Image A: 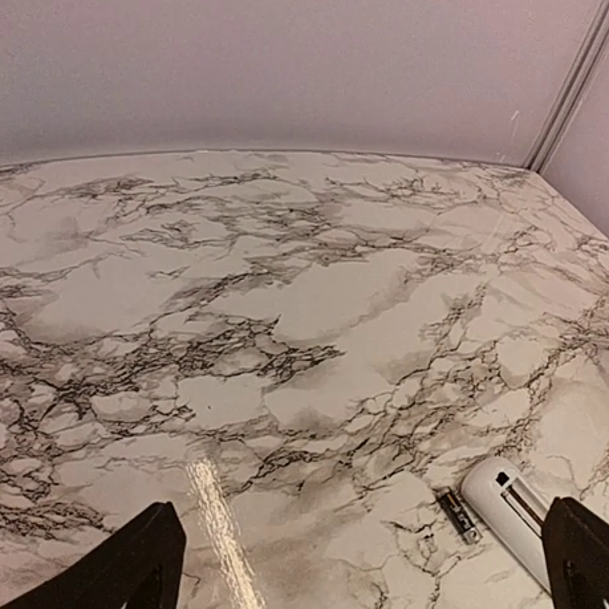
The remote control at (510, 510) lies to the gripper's right.
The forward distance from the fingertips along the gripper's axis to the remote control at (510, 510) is 11.4 cm.
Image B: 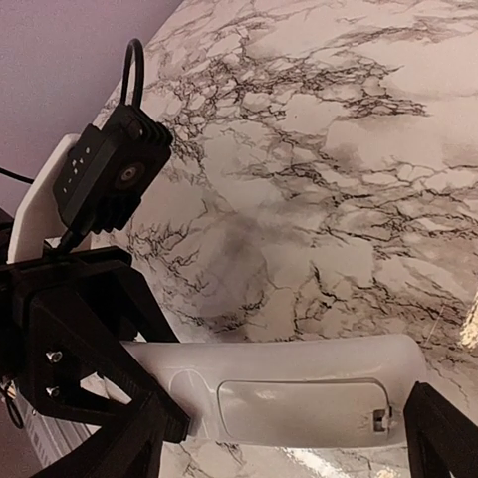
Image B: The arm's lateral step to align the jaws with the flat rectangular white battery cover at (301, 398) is 0.6 cm right.
